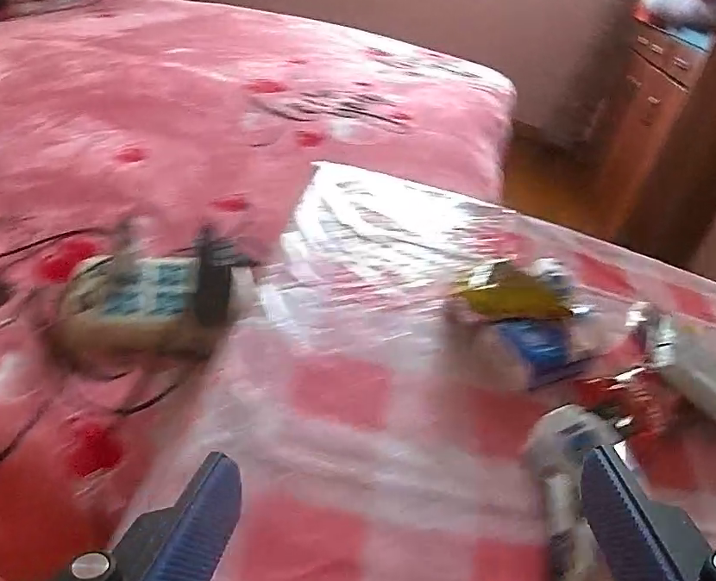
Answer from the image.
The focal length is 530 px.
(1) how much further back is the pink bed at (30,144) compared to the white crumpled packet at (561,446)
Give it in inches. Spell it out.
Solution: Sixteen inches.
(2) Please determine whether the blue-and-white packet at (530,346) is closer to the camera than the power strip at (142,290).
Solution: Yep.
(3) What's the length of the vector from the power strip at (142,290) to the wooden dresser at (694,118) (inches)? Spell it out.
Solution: Sixty-three inches.
